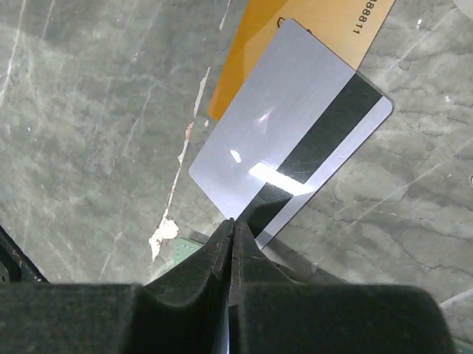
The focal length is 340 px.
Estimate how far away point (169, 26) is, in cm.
16.4
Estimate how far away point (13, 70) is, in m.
0.254
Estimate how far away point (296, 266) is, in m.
0.148
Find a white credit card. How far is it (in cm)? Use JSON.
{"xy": [306, 111], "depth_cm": 13.3}
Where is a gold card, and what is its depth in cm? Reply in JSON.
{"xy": [343, 21], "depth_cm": 11.9}
